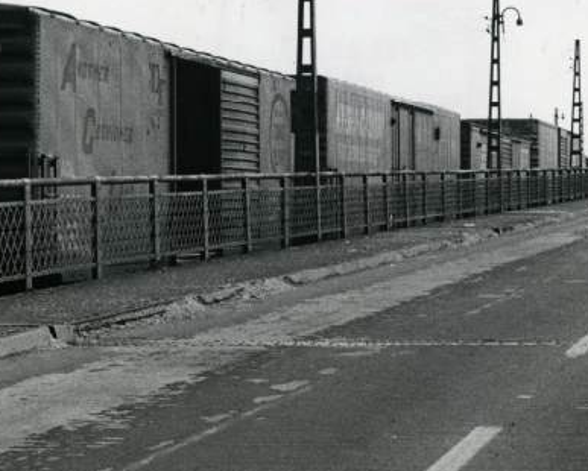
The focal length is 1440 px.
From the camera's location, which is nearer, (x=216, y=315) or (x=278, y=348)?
(x=278, y=348)

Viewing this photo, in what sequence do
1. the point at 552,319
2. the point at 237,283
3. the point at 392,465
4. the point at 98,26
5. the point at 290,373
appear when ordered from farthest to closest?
the point at 98,26 → the point at 237,283 → the point at 552,319 → the point at 290,373 → the point at 392,465

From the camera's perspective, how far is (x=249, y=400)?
9556 millimetres

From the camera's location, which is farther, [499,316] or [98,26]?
[98,26]

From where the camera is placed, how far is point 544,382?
396 inches

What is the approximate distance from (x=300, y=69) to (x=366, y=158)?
5.48m

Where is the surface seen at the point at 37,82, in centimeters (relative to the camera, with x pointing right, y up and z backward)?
(-334, 199, -1889)

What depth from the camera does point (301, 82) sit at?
3022 centimetres

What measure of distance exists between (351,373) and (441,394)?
1.23 meters

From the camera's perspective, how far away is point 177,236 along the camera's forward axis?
20330 mm

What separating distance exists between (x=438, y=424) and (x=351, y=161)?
26100 millimetres

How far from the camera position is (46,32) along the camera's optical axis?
754 inches

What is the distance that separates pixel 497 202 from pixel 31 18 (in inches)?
972

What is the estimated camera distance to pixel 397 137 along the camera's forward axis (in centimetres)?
4049

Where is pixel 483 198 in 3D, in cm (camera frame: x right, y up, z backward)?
(527, 103, -3982)

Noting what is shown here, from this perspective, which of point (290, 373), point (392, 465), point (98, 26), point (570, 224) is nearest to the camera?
point (392, 465)

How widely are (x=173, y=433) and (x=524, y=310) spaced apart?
7.30m

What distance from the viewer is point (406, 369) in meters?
10.8

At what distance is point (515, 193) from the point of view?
44154mm

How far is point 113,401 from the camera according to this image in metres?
9.63

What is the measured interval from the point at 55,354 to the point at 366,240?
14780 mm

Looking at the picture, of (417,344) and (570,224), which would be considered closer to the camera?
(417,344)

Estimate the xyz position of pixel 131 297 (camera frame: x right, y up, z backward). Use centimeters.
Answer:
(-176, -66, -1576)
